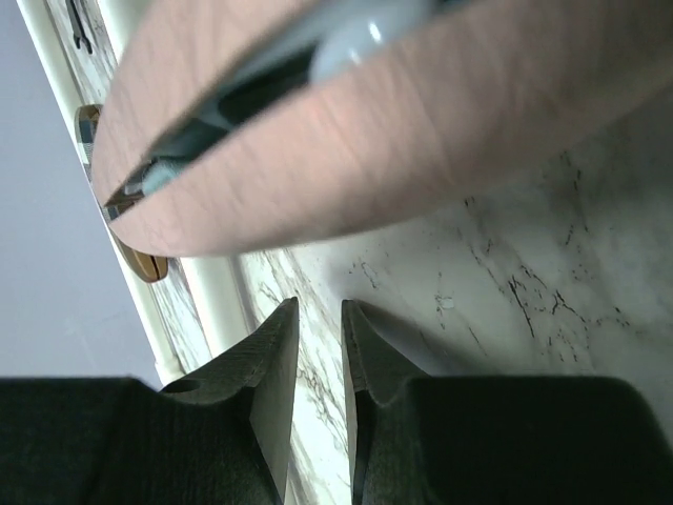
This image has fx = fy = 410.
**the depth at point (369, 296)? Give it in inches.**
5.5 in

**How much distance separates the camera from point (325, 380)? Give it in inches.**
7.7 in

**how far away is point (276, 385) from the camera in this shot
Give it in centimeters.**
9.8 cm

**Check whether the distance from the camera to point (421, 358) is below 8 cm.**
no

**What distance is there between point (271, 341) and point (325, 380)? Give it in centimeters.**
10.2 cm

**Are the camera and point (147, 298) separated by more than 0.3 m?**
yes

